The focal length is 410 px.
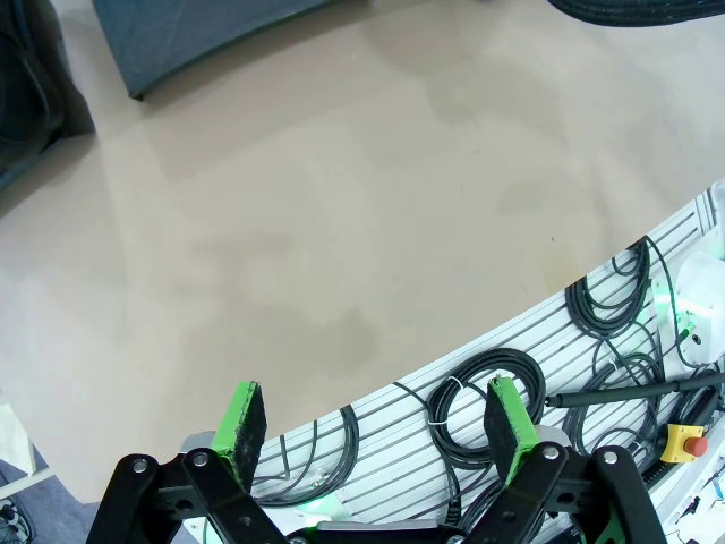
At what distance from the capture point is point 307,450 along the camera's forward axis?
1.685 ft

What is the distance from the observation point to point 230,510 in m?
0.08

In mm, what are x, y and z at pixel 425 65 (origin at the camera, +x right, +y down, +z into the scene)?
(57, -189, 330)

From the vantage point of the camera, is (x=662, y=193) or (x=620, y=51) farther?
(x=662, y=193)

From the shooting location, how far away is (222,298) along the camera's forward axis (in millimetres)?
335

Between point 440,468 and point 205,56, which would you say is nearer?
point 205,56

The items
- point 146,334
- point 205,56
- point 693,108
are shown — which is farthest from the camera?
point 693,108

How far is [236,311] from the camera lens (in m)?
0.34

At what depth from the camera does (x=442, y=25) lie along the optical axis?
326 millimetres

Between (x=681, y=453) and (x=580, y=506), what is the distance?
749 millimetres

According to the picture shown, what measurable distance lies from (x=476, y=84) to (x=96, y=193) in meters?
0.36

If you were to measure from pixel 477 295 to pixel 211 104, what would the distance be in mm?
290

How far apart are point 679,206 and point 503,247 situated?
266 millimetres

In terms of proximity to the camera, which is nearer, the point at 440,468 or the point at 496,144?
the point at 496,144

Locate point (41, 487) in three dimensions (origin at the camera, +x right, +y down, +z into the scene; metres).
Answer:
(-1.361, 0.897, 1.173)

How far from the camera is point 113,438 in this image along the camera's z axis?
33.8 cm

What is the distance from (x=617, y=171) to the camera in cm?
37.0

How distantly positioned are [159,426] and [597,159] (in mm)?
515

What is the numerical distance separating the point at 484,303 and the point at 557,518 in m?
0.52

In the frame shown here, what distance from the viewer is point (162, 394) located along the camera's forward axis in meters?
0.34

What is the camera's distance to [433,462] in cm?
54.6

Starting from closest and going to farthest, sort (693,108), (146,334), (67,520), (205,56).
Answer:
(205,56) → (146,334) → (693,108) → (67,520)

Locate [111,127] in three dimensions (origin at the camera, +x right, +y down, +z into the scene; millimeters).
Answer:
(-222, -133, 299)
